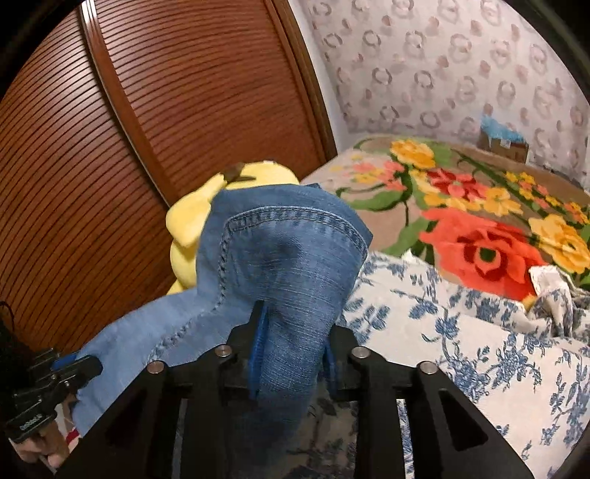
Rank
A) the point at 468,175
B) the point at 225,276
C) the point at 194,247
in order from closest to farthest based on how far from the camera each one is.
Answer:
the point at 225,276 → the point at 194,247 → the point at 468,175

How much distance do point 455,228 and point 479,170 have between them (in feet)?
1.373

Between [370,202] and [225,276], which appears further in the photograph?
[370,202]

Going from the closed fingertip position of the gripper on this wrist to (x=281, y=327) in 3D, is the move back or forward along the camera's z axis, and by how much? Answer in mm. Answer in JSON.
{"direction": "back", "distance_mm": 35}

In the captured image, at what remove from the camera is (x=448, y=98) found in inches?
39.56

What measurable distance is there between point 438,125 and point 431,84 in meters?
0.310

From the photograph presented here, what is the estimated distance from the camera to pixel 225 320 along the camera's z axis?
0.439ft

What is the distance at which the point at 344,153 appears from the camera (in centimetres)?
90.9

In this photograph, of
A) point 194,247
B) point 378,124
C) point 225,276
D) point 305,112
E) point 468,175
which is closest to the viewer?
point 225,276

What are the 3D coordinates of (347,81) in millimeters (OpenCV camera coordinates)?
(427, -1326, 1391)

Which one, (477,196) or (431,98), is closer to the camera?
(477,196)

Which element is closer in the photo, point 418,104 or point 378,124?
point 418,104

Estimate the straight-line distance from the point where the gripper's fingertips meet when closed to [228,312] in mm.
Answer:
41

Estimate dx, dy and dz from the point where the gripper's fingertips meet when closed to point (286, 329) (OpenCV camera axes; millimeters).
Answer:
(-3, -5, -36)

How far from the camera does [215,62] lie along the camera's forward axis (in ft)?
1.605

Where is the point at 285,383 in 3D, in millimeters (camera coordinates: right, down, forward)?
(-3, 53, 83)

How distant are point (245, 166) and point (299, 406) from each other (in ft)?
1.818

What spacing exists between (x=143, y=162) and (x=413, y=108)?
5.476ft

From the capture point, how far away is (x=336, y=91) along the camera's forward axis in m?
1.517

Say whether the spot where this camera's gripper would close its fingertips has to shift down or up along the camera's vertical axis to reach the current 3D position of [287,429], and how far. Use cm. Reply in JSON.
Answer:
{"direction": "down", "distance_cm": 4.2}

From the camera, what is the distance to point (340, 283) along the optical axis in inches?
4.11

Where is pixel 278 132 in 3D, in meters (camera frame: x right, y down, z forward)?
(-0.048, -0.444, 0.774)

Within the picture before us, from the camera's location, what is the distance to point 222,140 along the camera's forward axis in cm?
61.6

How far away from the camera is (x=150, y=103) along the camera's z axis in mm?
412

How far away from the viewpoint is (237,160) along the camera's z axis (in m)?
0.679

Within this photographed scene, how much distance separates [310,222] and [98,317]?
0.715 meters

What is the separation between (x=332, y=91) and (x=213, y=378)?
2035 millimetres
